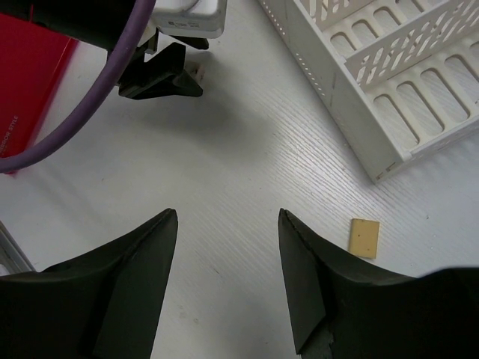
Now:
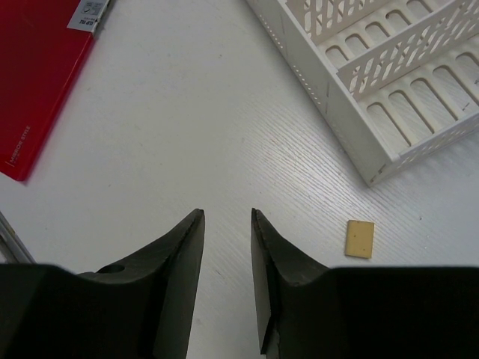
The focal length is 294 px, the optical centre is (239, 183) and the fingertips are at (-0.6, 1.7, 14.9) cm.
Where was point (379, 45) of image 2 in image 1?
[390, 34]
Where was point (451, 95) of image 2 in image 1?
[464, 87]
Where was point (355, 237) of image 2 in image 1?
[360, 236]
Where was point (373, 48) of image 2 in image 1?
[383, 36]
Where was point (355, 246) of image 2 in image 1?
[359, 245]
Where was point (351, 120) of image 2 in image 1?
[358, 114]
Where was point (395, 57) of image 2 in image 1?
[406, 47]
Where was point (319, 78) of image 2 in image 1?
[324, 68]
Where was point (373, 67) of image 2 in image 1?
[383, 57]
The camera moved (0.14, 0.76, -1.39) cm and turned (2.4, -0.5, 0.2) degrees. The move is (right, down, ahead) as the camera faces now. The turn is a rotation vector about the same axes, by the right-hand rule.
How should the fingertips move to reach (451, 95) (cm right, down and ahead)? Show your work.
Same point in image 1: (464, 87)
Lens distortion: small, but the shift is too small to rely on once the turn is undone
Depth ≈ 27.7 cm
Right of the camera ≈ 20.3 cm
Down from the camera ≈ -8.5 cm
Offset = (right, down, depth) - fingertips = (20.3, -8.5, 27.7) - (-0.6, 1.7, 14.9) = (20.9, -10.2, 12.8) cm
Between the fingers? no
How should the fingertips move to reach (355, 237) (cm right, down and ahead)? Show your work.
Same point in image 1: (360, 236)
Lens distortion: small
Corrected for the turn = (360, 236) rotated by (-2.4, 0.5, -0.2) degrees = (364, 249)
Disparity in y = 249 - 237 = 12 px
Pixels from centre = 249 - 183 = 66 px
Depth = (focal length · move down - pixels from centre · move ahead) / disparity = (294 · 0.76 - 66 · (-1.39)) / 12 = (223.44 - (-91.74)) / 12 = 315.18 / 12 = 26.3 cm
Right of the camera = (x - centre x) · depth / focal length = (355 - 239) · 26.3 / 294 = 10.4 cm
Down from the camera = (y - centre y) · depth / focal length = (237 - 183) · 26.3 / 294 = 4.8 cm
Offset = (right, down, depth) - fingertips = (10.4, 4.8, 26.3) - (-0.6, 1.7, 14.9) = (11.0, 3.1, 11.4) cm
Between the fingers? no
